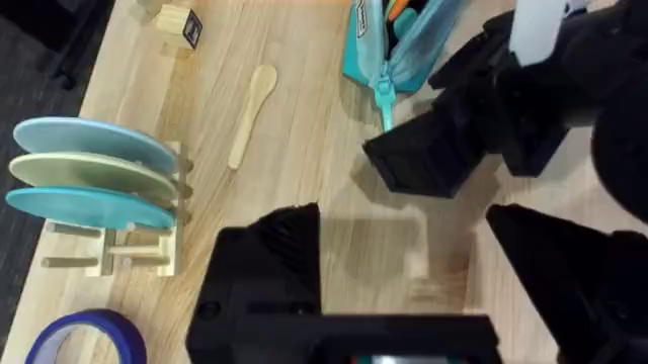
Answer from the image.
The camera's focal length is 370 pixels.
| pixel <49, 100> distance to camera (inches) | 53.4 |
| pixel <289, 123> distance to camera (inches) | 14.3 |
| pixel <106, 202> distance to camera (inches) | 10.1 |
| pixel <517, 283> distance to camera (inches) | 12.6 |
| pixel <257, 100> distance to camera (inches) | 14.4 |
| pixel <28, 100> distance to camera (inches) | 53.6 |
